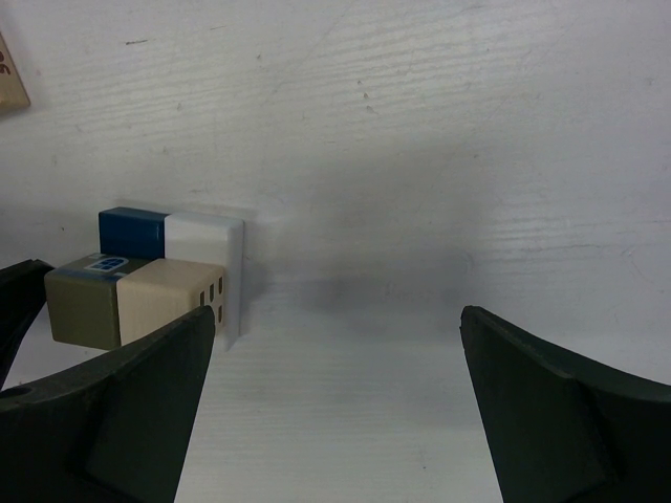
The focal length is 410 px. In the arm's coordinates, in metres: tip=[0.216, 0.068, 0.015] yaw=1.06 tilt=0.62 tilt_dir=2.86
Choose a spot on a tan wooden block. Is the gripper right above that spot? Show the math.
Tan wooden block: pixel (166, 288)
Where the gripper would land: (352, 280)
Offset right in the image: about -0.062 m
Offset up in the image: about 0.008 m
Image right, in the arm's axes = (cos(yaw), sin(yaw)) = (cos(1.06), sin(1.06)) = (0.489, 0.872)
Image up, in the arm's axes = (-sin(yaw), cos(yaw)) = (-0.872, 0.489)
Move = offset right * image right + offset up * image up = -0.062 * (0.489, 0.872) + 0.008 * (-0.872, 0.489) = (-0.037, -0.050) m
New position = tip + move = (0.216, 0.068) + (-0.037, -0.050) = (0.179, 0.018) m
Length of the move = sqrt((-0.037)^2 + (-0.050)^2) = 0.062 m
Lined up (within 0.02 m)? 0.062 >= 0.02, so no
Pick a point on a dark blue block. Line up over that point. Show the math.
Dark blue block: pixel (131, 233)
Where the gripper would land: (352, 280)
Offset right in the image: about -0.091 m
Offset up in the image: about 0.022 m
Image right, in the arm's axes = (cos(yaw), sin(yaw)) = (cos(1.06), sin(1.06)) = (0.489, 0.872)
Image up, in the arm's axes = (-sin(yaw), cos(yaw)) = (-0.872, 0.489)
Move = offset right * image right + offset up * image up = -0.091 * (0.489, 0.872) + 0.022 * (-0.872, 0.489) = (-0.064, -0.069) m
New position = tip + move = (0.216, 0.068) + (-0.064, -0.069) = (0.152, -0.001) m
Length of the move = sqrt((-0.064)^2 + (-0.069)^2) = 0.094 m
Lined up before the move (within 0.02 m)? 0.094 >= 0.02, so no
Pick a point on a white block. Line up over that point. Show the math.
White block: pixel (196, 236)
Where the gripper would land: (352, 280)
Offset right in the image: about -0.063 m
Offset up in the image: about 0.021 m
Image right, in the arm's axes = (cos(yaw), sin(yaw)) = (cos(1.06), sin(1.06)) = (0.489, 0.872)
Image up, in the arm's axes = (-sin(yaw), cos(yaw)) = (-0.872, 0.489)
Move = offset right * image right + offset up * image up = -0.063 * (0.489, 0.872) + 0.021 * (-0.872, 0.489) = (-0.049, -0.045) m
New position = tip + move = (0.216, 0.068) + (-0.049, -0.045) = (0.167, 0.023) m
Length of the move = sqrt((-0.049)^2 + (-0.045)^2) = 0.067 m
Lined up before the move (within 0.02 m)? 0.067 >= 0.02, so no
